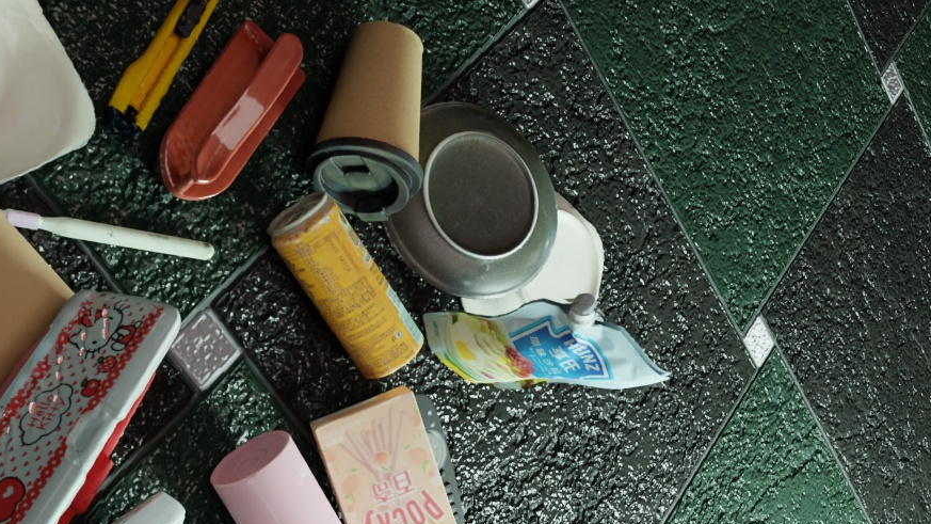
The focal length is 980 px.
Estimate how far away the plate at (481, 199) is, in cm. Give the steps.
Edges: (471, 103), (471, 298)
True span across the line of sight ≈ 16.8 cm
Span in the image = 298 - 103 = 195 px
Distance = focal length * true span / span in the image = 980 * 16.8 / 195 = 84.4 cm
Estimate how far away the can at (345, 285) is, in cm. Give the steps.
Edges: (289, 206), (399, 369)
True span across the line of sight ≈ 15.3 cm
Span in the image = sqrt((399 - 289)^2 + (369 - 206)^2) = 197 px
Distance = focal length * true span / span in the image = 980 * 15.3 / 197 = 76.1 cm
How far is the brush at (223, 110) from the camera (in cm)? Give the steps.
Edges: (290, 33), (175, 197)
True span across the line of sight ≈ 14.4 cm
Span in the image = sqrt((290 - 175)^2 + (197 - 33)^2) = 200 px
Distance = focal length * true span / span in the image = 980 * 14.4 / 200 = 70.6 cm
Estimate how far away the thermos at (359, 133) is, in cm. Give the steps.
Edges: (369, 21), (368, 221)
True span across the line of sight ≈ 15.9 cm
Span in the image = sqrt((369 - 368)^2 + (221 - 21)^2) = 200 px
Distance = focal length * true span / span in the image = 980 * 15.9 / 200 = 77.9 cm
